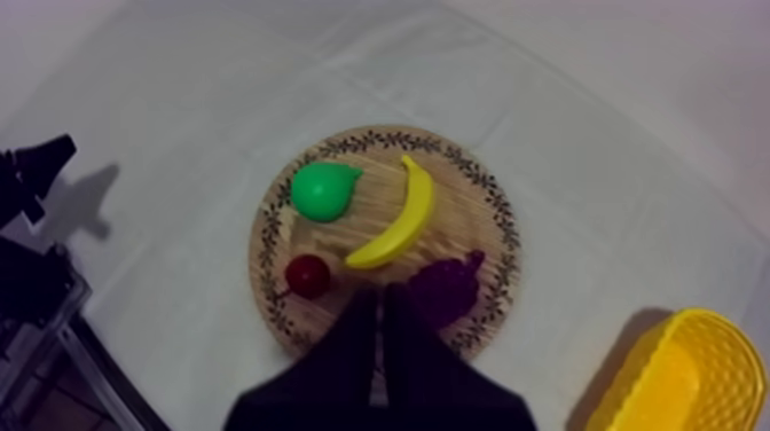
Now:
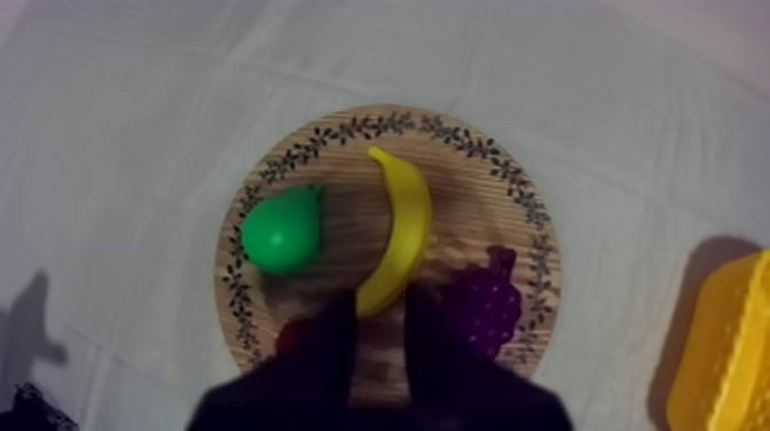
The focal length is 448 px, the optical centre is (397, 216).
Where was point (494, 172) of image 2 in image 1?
[488, 199]
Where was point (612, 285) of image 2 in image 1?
[558, 315]
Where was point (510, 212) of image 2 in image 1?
[491, 231]
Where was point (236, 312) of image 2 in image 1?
[265, 238]
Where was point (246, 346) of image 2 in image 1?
[262, 265]
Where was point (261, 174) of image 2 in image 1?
[320, 149]
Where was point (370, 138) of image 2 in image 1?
[406, 149]
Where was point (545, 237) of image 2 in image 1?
[512, 258]
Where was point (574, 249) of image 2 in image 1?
[534, 276]
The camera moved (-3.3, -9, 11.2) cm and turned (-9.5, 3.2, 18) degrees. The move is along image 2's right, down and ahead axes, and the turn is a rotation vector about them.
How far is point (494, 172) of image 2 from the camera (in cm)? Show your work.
Match in image 1: (488, 199)
Lens distortion: small
Without the rotation = (488, 199) rotated by (9.5, -3.2, -18) degrees = (443, 101)
Shift in y = 101 - 172 = -71 px
Pixels from centre = 101 - 216 = -115 px
Depth = (focal length * move down - pixels from centre * move ahead) / shift = (448 * (-9) - (-115) * 11.2) / (-71) = (-4032 - (-1288)) / (-71) = -2744 / (-71) = 38.6 cm
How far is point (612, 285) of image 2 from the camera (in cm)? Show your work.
Match in image 1: (558, 315)
Lens distortion: too large to triangulate
Depth: about 38.0 cm
